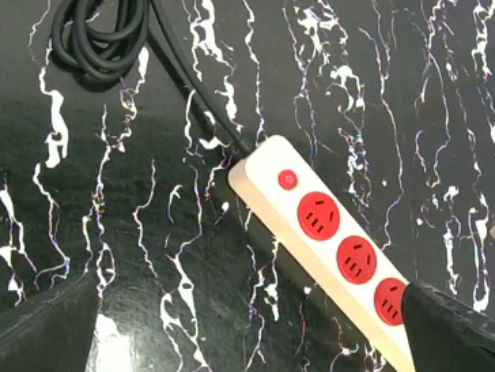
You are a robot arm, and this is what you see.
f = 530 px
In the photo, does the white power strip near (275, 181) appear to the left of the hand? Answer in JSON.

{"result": false}

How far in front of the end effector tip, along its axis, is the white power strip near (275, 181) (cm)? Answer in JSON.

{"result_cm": 18.9}

